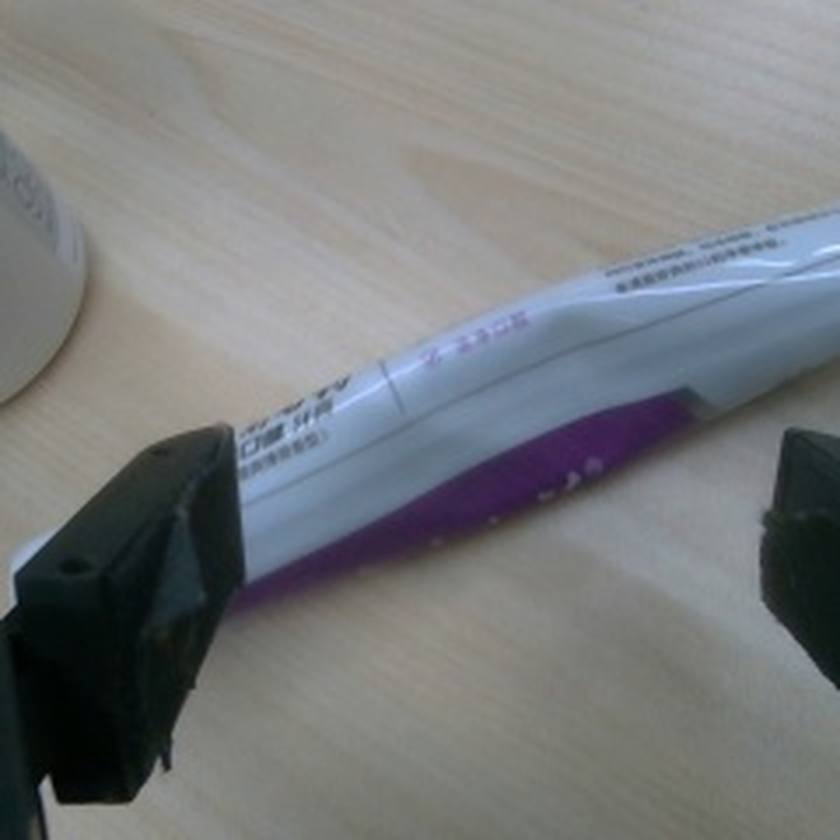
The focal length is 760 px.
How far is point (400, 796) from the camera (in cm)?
14.0
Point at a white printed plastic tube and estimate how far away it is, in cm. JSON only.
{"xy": [502, 411], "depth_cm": 14.0}
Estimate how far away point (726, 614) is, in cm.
14.3
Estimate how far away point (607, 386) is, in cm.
14.0
